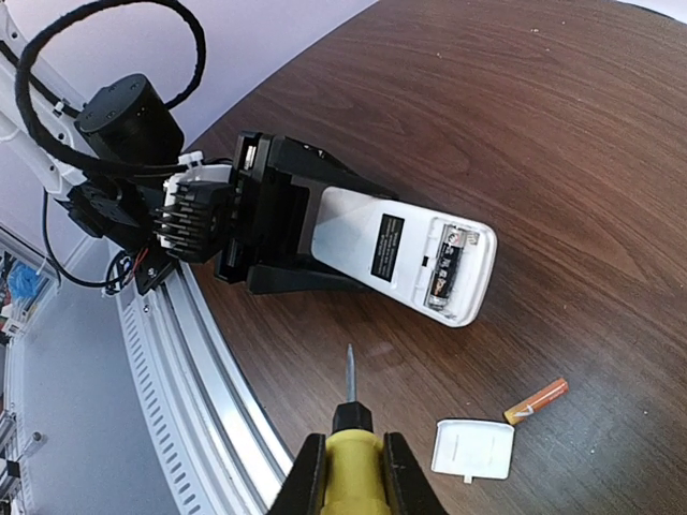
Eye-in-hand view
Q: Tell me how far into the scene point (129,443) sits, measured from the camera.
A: 30.1 cm
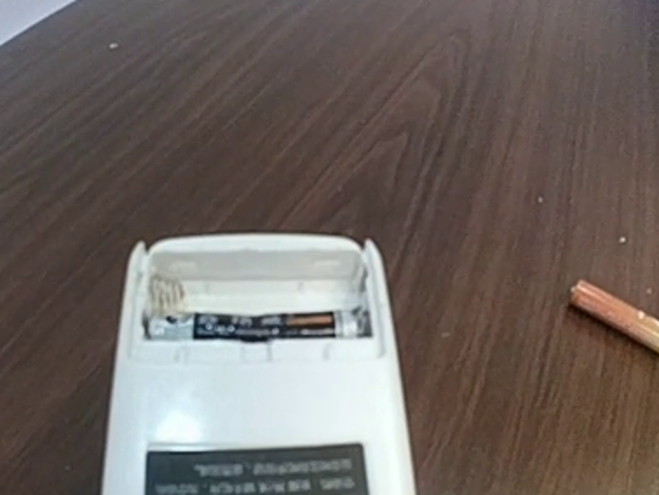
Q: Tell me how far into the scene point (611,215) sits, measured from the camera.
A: 25.0 cm
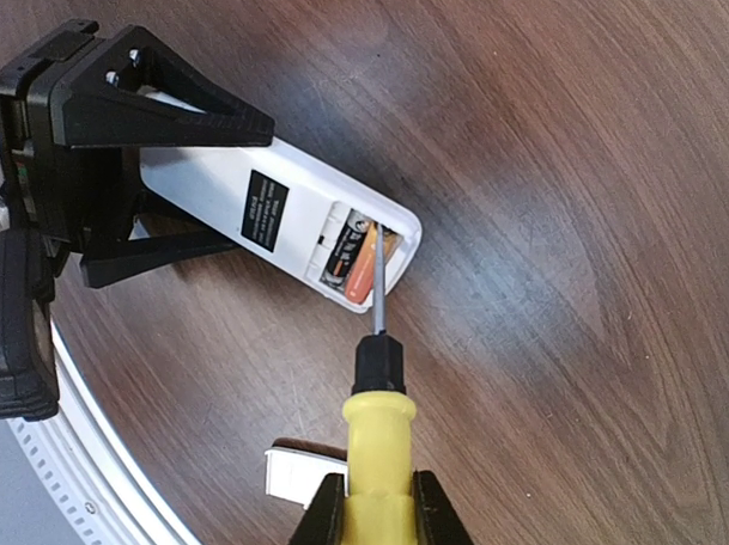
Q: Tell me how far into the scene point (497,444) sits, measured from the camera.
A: 18.1 cm
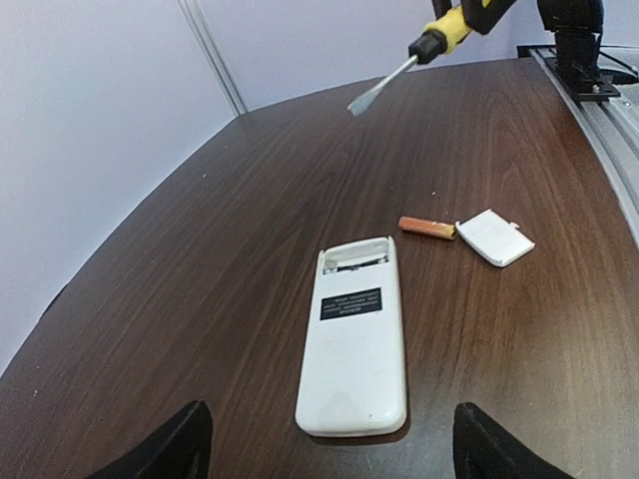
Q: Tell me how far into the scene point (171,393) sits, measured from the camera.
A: 20.9 cm
